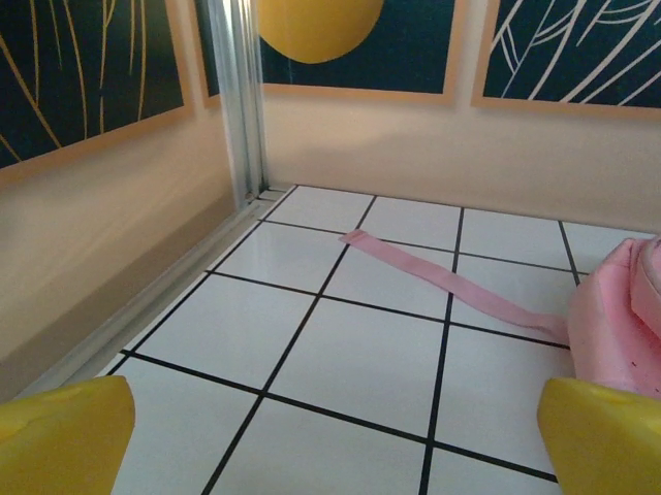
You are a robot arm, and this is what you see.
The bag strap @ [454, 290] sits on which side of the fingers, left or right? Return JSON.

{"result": "right"}

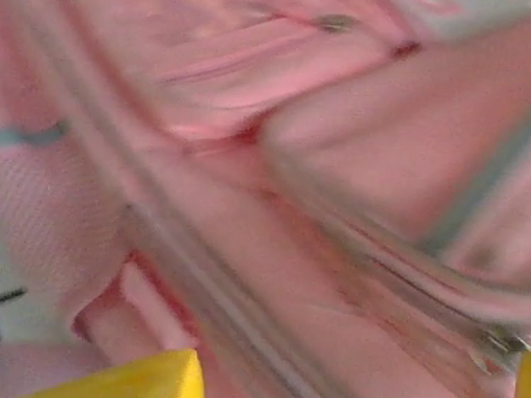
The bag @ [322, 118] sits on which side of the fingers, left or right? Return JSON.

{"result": "left"}

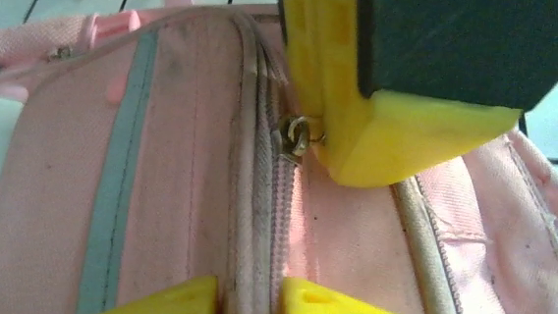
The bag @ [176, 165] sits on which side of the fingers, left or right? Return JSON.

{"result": "left"}

